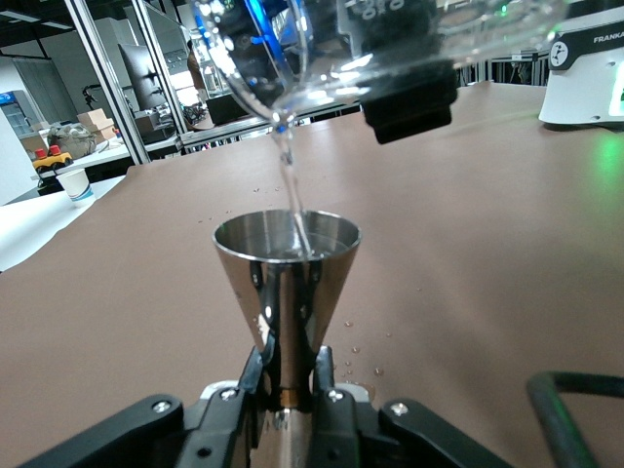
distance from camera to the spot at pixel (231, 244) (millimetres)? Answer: 125mm
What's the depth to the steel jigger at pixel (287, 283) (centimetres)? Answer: 10.2cm
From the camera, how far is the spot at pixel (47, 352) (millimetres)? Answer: 380mm
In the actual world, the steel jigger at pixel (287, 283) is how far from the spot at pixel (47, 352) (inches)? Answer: 15.6in
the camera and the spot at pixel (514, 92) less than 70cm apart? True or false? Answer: False
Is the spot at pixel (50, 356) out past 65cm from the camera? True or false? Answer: False
